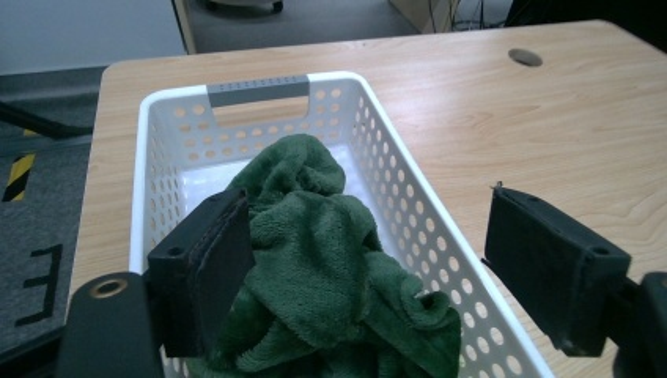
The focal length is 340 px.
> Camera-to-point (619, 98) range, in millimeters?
438 mm, roughly.
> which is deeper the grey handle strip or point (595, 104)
Point (595, 104) is further away.
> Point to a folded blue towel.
This image doesn't seem to have a folded blue towel in it.
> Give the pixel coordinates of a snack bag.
I can't answer that: there isn't a snack bag in the photo.
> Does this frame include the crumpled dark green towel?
yes
